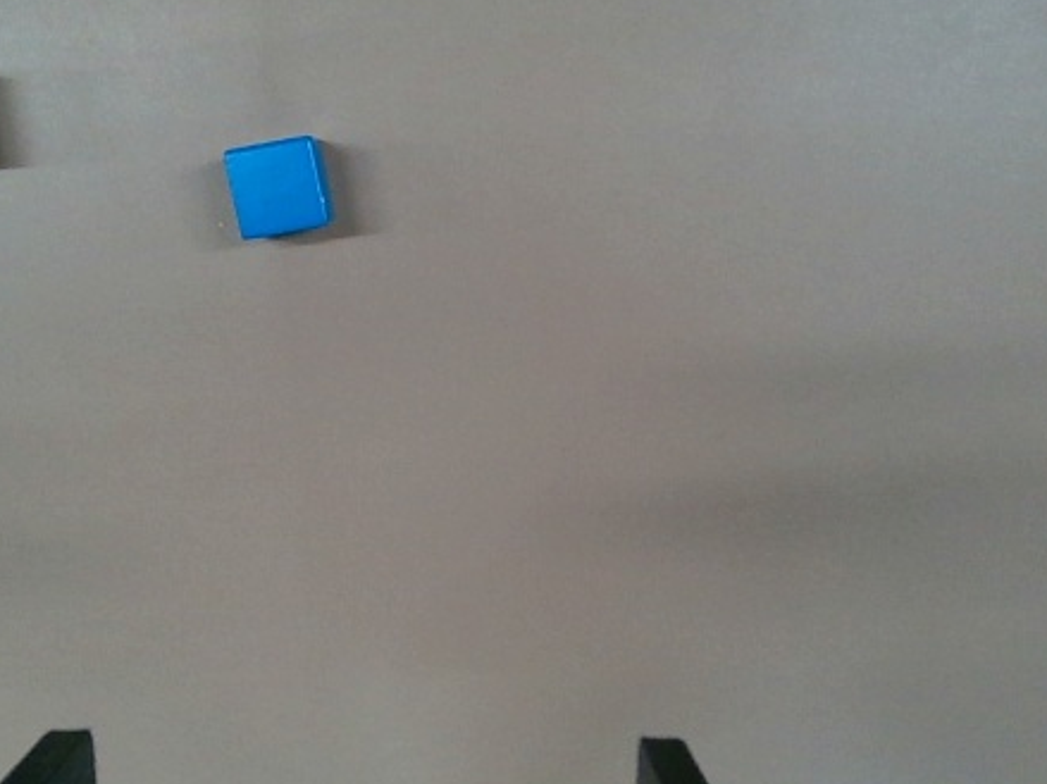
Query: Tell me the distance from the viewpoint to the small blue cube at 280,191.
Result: 50.8 centimeters.
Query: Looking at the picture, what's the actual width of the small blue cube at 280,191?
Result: 5.1 centimeters.
